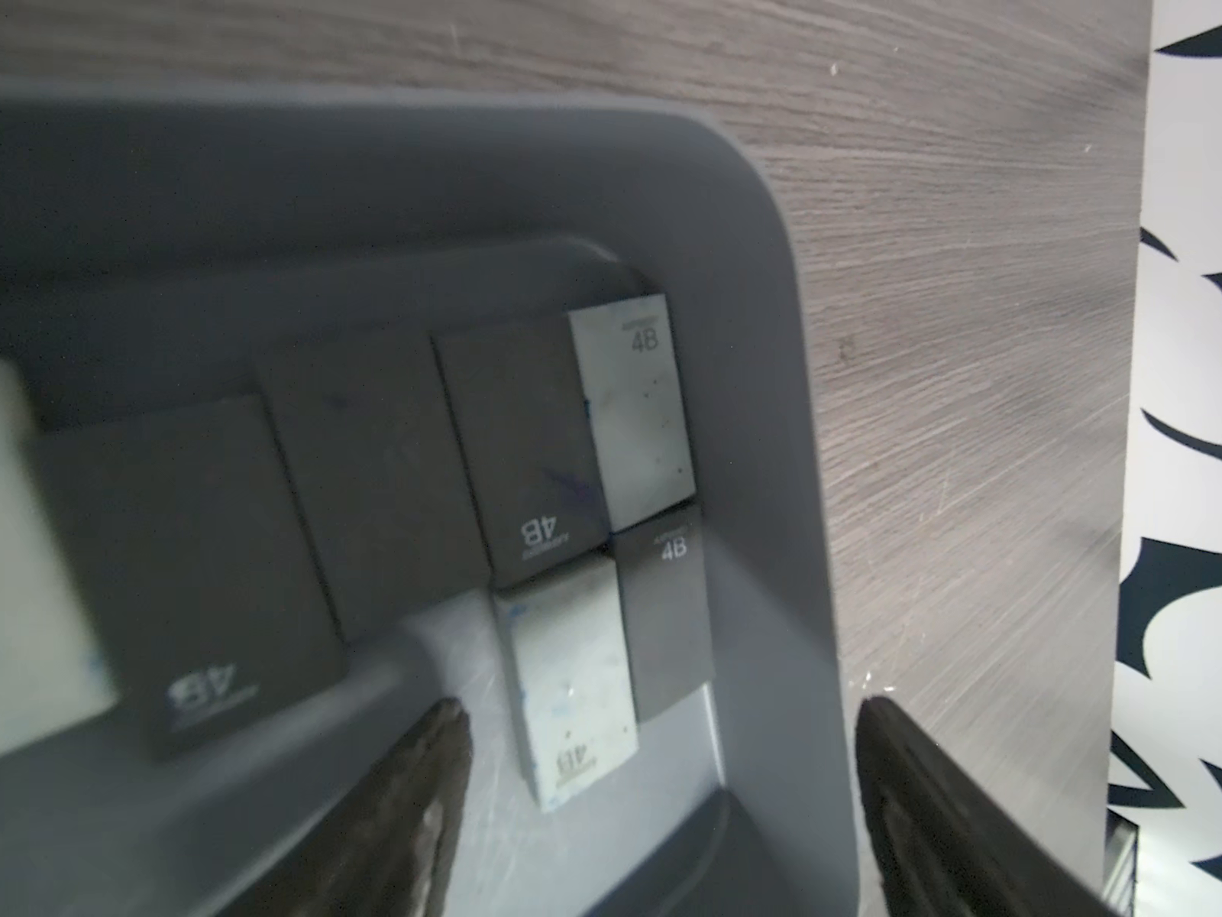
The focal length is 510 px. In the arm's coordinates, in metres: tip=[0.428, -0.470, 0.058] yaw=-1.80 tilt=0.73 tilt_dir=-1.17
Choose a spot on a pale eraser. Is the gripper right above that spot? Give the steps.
Pale eraser: pixel (573, 698)
Where the gripper would land: (610, 693)
Gap right in the picture ≈ -0.008 m
Gap up in the picture ≈ 0.001 m
Picture right, in the arm's axes = (cos(yaw), sin(yaw)) = (cos(-1.80), sin(-1.80)) = (-0.227, -0.974)
Picture up, in the arm's axes = (-sin(yaw), cos(yaw)) = (0.974, -0.227)
Move = gap right × picture right + gap up × picture up = -0.008 × (-0.227, -0.974) + 0.001 × (0.974, -0.227) = (0.003, 0.008) m
Goal = tip + move = (0.428, -0.470) + (0.003, 0.008) = (0.431, -0.462) m
Distance to move = √(0.003² + 0.008²) = 0.009 m
Lined up (within 0.02 m)? 0.009 < 0.02, so yes
